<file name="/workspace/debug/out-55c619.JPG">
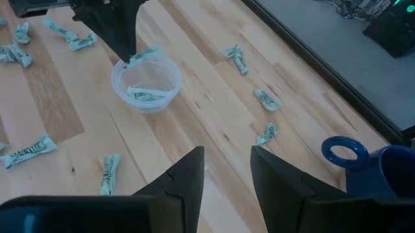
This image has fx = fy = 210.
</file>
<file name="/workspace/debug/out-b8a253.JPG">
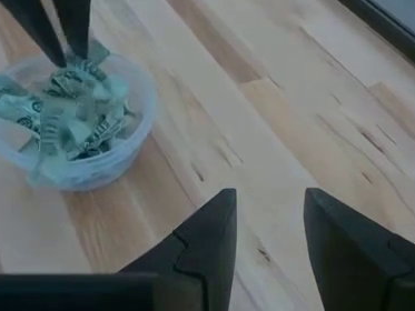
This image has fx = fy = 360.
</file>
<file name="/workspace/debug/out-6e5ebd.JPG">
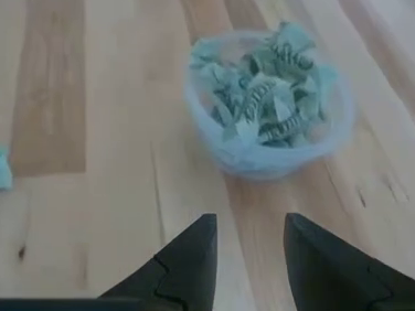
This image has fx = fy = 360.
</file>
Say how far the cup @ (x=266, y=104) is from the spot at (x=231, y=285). 10.4 centimeters
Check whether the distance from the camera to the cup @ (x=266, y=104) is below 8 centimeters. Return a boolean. False
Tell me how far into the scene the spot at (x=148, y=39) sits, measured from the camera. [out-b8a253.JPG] 36.9 centimeters
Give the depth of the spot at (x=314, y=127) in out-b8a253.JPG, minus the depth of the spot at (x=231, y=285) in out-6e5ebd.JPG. 12.7 centimeters
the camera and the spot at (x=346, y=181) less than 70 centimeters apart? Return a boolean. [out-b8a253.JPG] True
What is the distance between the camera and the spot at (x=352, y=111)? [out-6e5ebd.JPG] 21.5 centimeters
